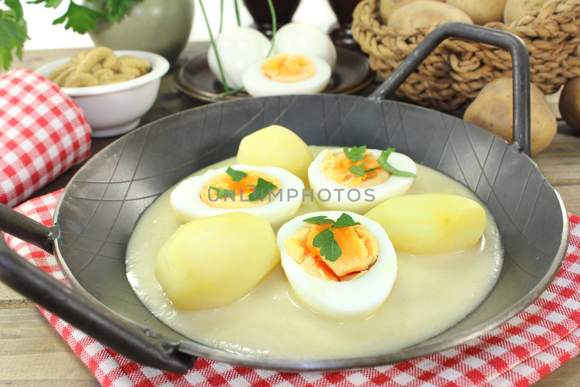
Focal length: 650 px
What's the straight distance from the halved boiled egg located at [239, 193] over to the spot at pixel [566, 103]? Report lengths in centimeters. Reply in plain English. I get 19.1 centimetres.
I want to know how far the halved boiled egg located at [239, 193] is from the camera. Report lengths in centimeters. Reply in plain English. Maybe 27.2 centimetres.
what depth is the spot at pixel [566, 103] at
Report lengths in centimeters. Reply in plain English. 34.7 centimetres.
